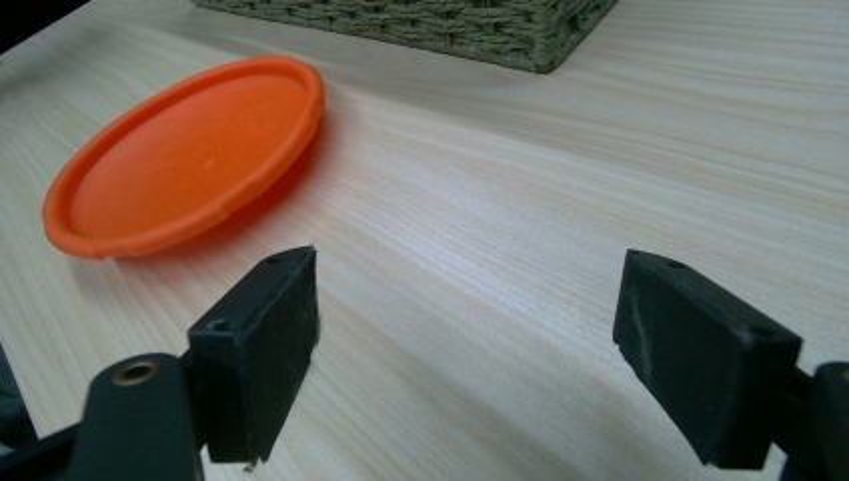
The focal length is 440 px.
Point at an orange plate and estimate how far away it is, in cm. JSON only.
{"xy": [199, 149], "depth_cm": 24.1}
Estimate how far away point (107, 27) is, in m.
0.454
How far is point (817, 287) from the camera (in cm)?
12.0
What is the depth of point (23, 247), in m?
0.244
